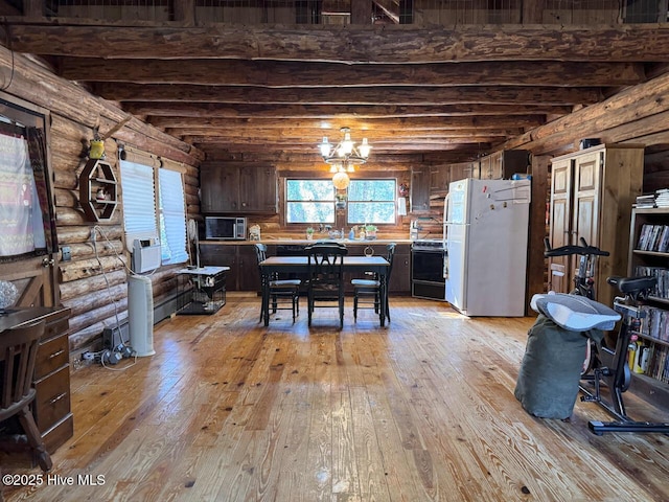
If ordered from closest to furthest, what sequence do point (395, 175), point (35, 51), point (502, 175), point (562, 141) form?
1. point (35, 51)
2. point (562, 141)
3. point (502, 175)
4. point (395, 175)

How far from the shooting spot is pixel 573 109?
4.46 m

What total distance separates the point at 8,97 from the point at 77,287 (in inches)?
60.8

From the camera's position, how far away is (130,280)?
12.2 ft

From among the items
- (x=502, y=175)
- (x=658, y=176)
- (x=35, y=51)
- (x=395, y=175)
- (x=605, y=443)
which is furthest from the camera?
(x=395, y=175)

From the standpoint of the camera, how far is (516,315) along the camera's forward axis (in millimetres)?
5355

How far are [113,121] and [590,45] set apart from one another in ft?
14.2

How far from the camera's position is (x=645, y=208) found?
9.86ft

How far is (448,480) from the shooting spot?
1.98 metres

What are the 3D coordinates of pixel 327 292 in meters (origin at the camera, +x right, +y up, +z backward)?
(-0.08, -0.48, -4.74)

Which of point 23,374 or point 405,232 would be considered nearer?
point 23,374

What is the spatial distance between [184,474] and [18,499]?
2.32ft

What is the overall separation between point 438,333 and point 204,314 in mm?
3055

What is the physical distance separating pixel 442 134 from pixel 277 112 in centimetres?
247

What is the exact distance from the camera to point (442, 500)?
6.04 feet

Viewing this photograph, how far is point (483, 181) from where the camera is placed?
5.22 meters

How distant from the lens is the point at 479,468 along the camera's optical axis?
208cm

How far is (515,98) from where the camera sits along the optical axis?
13.3 feet

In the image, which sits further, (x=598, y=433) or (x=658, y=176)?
(x=658, y=176)

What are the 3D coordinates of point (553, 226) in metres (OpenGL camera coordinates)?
(2.35, 0.26, -4.36)

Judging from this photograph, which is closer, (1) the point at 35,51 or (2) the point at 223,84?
(1) the point at 35,51

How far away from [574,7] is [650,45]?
23.7 inches

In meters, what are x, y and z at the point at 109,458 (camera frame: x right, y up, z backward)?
(-1.19, -1.10, -2.15)
